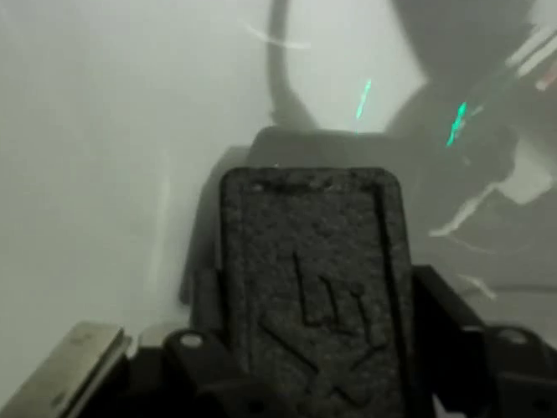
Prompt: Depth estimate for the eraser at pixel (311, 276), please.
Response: 152 millimetres or so.

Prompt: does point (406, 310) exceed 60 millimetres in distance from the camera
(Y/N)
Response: Y

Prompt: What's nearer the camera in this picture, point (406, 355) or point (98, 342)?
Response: That's point (98, 342).

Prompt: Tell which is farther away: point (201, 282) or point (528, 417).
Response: Point (201, 282), it's more distant.

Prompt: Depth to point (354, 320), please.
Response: I'd say 146 millimetres.

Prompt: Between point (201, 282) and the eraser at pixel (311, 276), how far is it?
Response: That's roughly 27 millimetres.

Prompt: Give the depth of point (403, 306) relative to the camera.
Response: Roughly 150 millimetres from the viewpoint.

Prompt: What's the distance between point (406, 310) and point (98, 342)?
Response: ~74 millimetres

